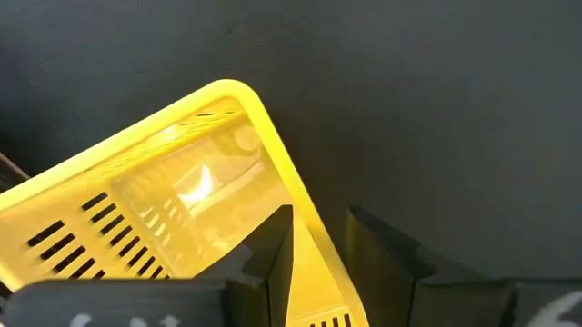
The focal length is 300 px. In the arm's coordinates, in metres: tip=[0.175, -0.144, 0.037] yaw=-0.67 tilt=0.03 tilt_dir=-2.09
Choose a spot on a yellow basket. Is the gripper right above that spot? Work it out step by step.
Yellow basket: pixel (144, 208)
Going straight down, the gripper lands at: (312, 165)
Gap right in the picture ≈ -0.097 m
Gap up in the picture ≈ -0.026 m
Picture right, in the arm's axes = (cos(yaw), sin(yaw)) = (cos(-0.67), sin(-0.67)) = (0.784, -0.621)
Picture up, in the arm's axes = (-sin(yaw), cos(yaw)) = (0.621, 0.784)
Move = gap right × picture right + gap up × picture up = -0.097 × (0.784, -0.621) + (-0.026) × (0.621, 0.784) = (-0.092, 0.040) m
New position = tip + move = (0.175, -0.144) + (-0.092, 0.040) = (0.083, -0.104) m
Distance to move = √((-0.092)² + 0.040²) = 0.100 m
Lined up (within 0.02 m)? 0.100 ≥ 0.02, so no
